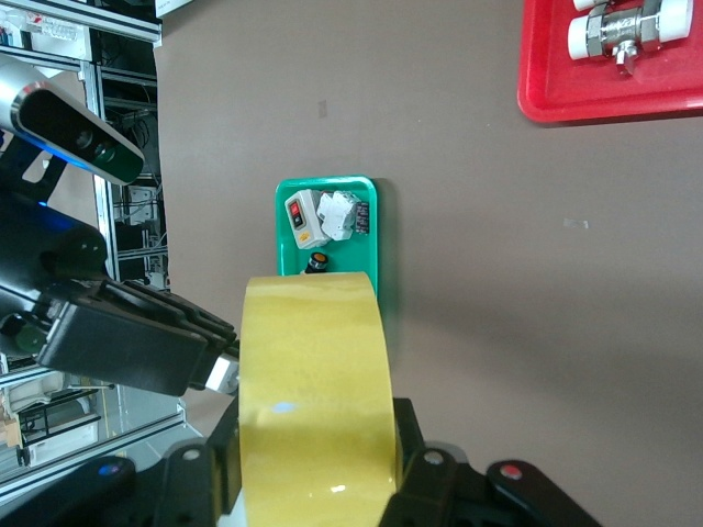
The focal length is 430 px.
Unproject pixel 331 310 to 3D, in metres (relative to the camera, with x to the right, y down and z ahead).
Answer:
(-0.008, 0.016, 0.154)

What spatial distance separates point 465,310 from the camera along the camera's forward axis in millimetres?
635

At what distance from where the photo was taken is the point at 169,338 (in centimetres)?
16.2

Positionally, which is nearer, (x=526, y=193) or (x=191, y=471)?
(x=191, y=471)

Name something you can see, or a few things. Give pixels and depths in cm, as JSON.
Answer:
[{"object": "tape", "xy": [313, 374], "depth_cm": 13.8}]

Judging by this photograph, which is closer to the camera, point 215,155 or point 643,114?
point 643,114

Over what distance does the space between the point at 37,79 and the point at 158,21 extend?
4.121ft

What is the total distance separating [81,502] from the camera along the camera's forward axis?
0.317ft

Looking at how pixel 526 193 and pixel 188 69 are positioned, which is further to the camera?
pixel 188 69

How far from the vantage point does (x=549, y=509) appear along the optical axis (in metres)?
0.09

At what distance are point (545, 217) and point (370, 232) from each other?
27.8 centimetres

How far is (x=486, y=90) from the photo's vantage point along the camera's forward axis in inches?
22.35

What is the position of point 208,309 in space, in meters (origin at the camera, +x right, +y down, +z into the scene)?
(-0.407, 0.122, 1.182)

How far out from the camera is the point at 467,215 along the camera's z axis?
2.008 feet

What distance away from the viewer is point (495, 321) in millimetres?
603

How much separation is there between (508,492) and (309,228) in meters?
0.69

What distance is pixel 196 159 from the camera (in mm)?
1118

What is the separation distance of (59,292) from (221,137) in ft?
3.13
